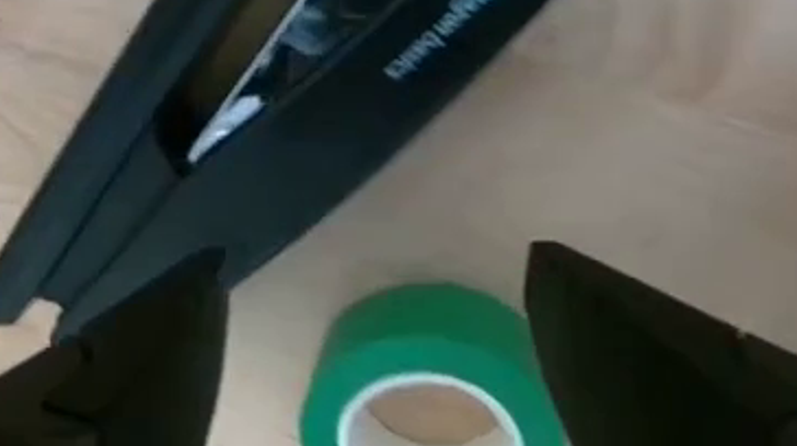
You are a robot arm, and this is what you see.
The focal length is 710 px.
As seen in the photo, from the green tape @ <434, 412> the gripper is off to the left.
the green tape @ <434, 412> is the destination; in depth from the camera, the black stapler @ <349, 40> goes farther
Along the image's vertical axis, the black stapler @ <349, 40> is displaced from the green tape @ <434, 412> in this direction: up.
